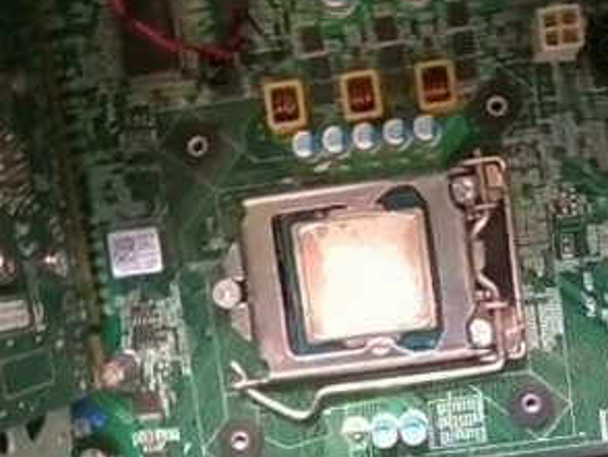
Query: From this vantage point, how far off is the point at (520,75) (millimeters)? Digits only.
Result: 204
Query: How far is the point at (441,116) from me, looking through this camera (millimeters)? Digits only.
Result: 205
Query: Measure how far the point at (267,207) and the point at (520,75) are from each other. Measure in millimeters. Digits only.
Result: 70
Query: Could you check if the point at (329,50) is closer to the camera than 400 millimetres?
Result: Yep.
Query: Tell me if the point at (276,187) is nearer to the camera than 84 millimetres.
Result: Nope.
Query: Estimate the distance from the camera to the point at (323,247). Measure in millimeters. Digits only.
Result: 203
